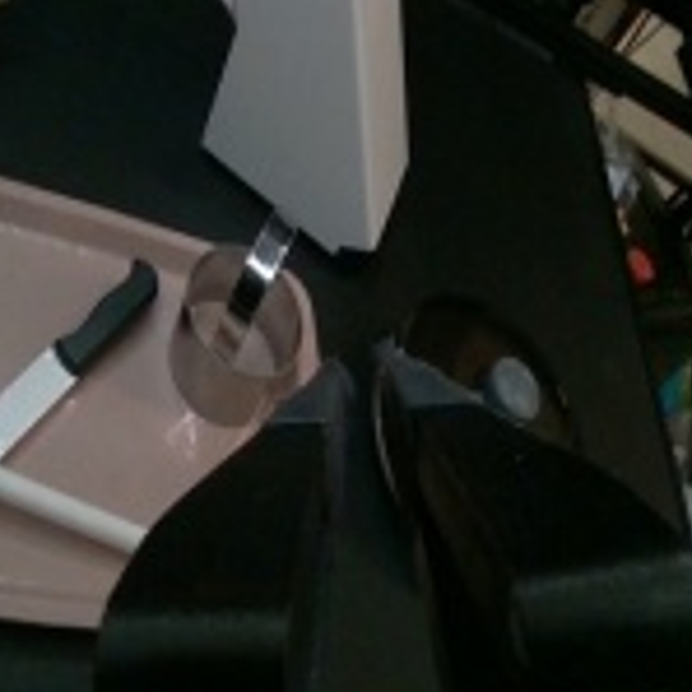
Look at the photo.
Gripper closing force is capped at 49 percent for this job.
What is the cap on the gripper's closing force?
49 percent
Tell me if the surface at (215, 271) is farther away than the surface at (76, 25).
No.
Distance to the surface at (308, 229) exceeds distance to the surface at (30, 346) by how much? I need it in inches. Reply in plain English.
Just about 3.8 inches.
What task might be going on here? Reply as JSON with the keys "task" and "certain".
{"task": "handling kitchen items on and around a tray", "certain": false}
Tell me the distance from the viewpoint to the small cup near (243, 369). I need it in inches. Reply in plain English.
Estimated at 12.6 inches.
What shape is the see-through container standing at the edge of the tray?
A cylinder
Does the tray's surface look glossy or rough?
The tray's surface looks smooth and glossy, with bright reflections on it.
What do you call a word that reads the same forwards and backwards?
A palindrome
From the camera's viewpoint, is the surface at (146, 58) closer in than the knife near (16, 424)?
No.
